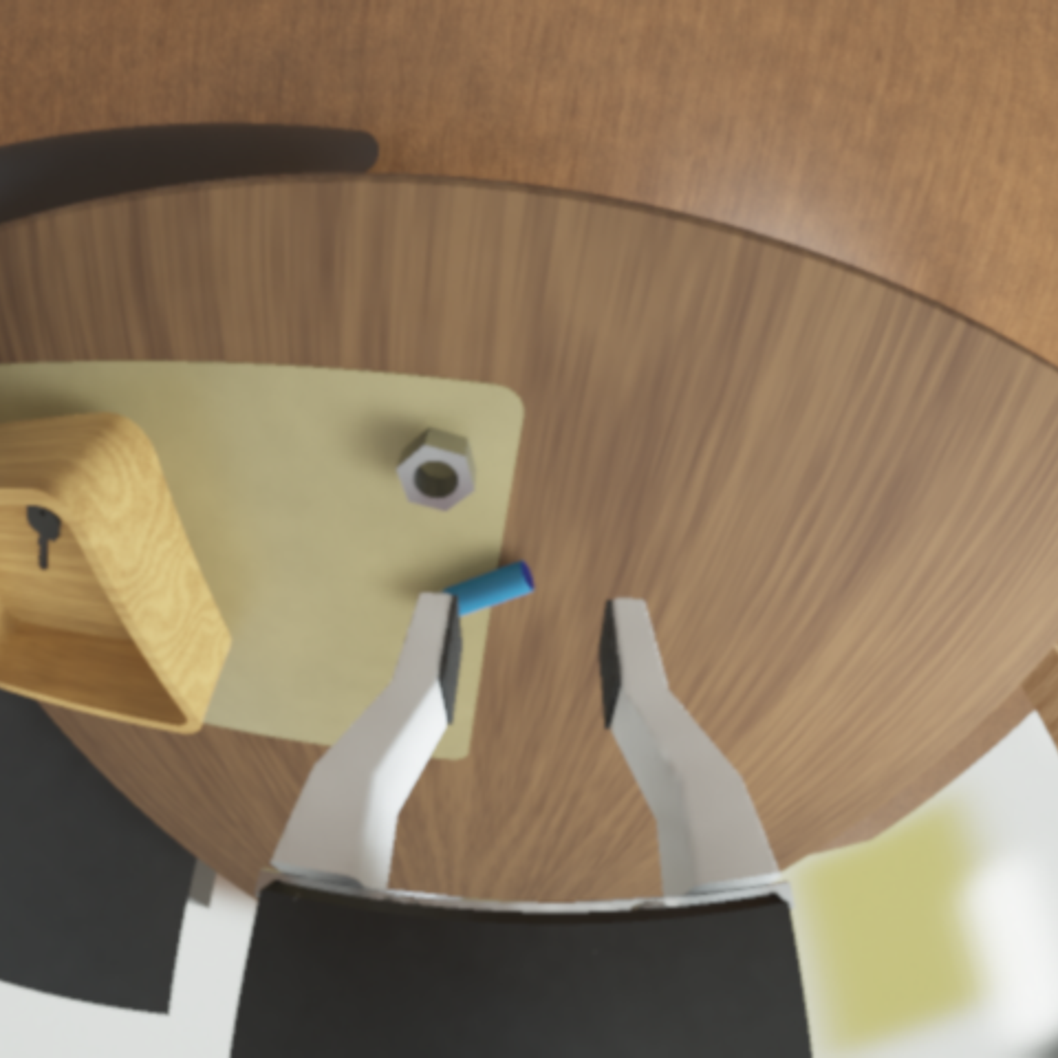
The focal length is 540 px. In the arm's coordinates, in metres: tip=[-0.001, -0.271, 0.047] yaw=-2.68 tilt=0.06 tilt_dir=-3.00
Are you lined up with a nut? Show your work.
Nut: pixel (428, 483)
Spot straight below the gripper: (523, 439)
Error right in the picture: about -0.036 m
Error up in the picture: about -0.016 m
Picture right, in the arm's axes = (cos(yaw), sin(yaw)) = (cos(-2.68), sin(-2.68)) = (-0.895, -0.445)
Picture up, in the arm's axes = (-sin(yaw), cos(yaw)) = (0.445, -0.895)
Move = error right * picture right + error up * picture up = -0.036 * (-0.895, -0.445) + (-0.016) * (0.445, -0.895) = (0.025, 0.030) m
Goal = tip + move = (-0.001, -0.271) + (0.025, 0.030) = (0.024, -0.241) m
Distance to move = sqrt(0.025^2 + 0.030^2) = 0.039 m
Lined up (within 0.02 m)? 0.039 >= 0.02, so no
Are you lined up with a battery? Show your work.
Battery: pixel (492, 587)
Spot straight below the gripper: (523, 439)
Error right in the picture: about -0.012 m
Error up in the picture: about -0.064 m
Picture right, in the arm's axes = (cos(yaw), sin(yaw)) = (cos(-2.68), sin(-2.68)) = (-0.895, -0.445)
Picture up, in the arm's axes = (-sin(yaw), cos(yaw)) = (0.445, -0.895)
Move = error right * picture right + error up * picture up = -0.012 * (-0.895, -0.445) + (-0.064) * (0.445, -0.895) = (-0.018, 0.063) m
Goal = tip + move = (-0.001, -0.271) + (-0.018, 0.063) = (-0.019, -0.208) m
Distance to move = sqrt((-0.018)^2 + 0.063^2) = 0.066 m
Lined up (within 0.02 m)? 0.066 >= 0.02, so no
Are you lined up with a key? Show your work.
Key: pixel (45, 530)
Spot straight below the gripper: (523, 439)
Error right in the picture: about -0.255 m
Error up in the picture: about -0.037 m
Picture right, in the arm's axes = (cos(yaw), sin(yaw)) = (cos(-2.68), sin(-2.68)) = (-0.895, -0.445)
Picture up, in the arm's axes = (-sin(yaw), cos(yaw)) = (0.445, -0.895)
Move = error right * picture right + error up * picture up = -0.255 * (-0.895, -0.445) + (-0.037) * (0.445, -0.895) = (0.212, 0.147) m
Goal = tip + move = (-0.001, -0.271) + (0.212, 0.147) = (0.211, -0.124) m
Distance to move = sqrt(0.212^2 + 0.147^2) = 0.258 m
Lined up (within 0.02 m)? 0.258 >= 0.02, so no
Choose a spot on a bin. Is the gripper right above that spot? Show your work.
Bin: pixel (62, 602)
Spot straight below the gripper: (523, 439)
Error right in the picture: about -0.287 m
Error up in the picture: about -0.099 m
Picture right, in the arm's axes = (cos(yaw), sin(yaw)) = (cos(-2.68), sin(-2.68)) = (-0.895, -0.445)
Picture up, in the arm's axes = (-sin(yaw), cos(yaw)) = (0.445, -0.895)
Move = error right * picture right + error up * picture up = -0.287 * (-0.895, -0.445) + (-0.099) * (0.445, -0.895) = (0.213, 0.216) m
Goal = tip + move = (-0.001, -0.271) + (0.213, 0.216) = (0.212, -0.055) m
Distance to move = sqrt(0.213^2 + 0.216^2) = 0.303 m
Lined up (within 0.02 m)? 0.303 >= 0.02, so no
